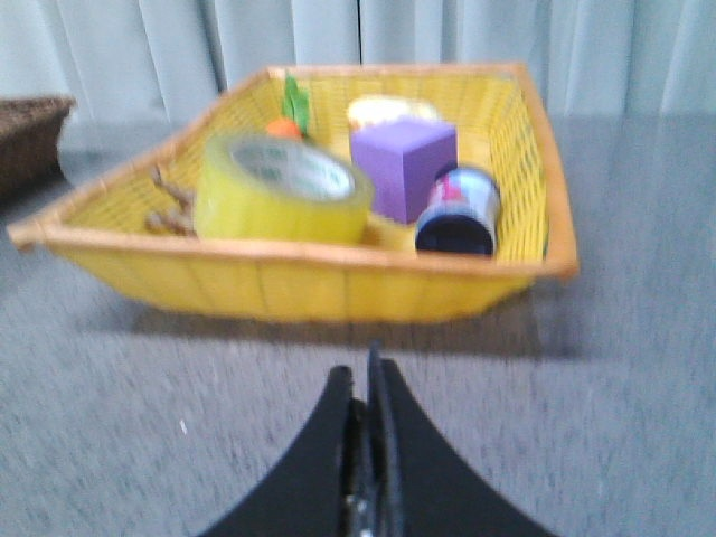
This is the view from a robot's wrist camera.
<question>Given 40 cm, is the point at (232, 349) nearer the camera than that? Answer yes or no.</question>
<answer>yes</answer>
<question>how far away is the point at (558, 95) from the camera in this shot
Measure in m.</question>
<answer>0.711 m</answer>
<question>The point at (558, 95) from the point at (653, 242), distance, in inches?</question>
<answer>14.8 in</answer>
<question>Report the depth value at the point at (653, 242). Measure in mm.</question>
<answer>392 mm</answer>
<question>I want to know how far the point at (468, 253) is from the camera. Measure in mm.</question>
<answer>329 mm</answer>
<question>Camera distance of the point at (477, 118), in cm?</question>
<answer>58.7 cm</answer>
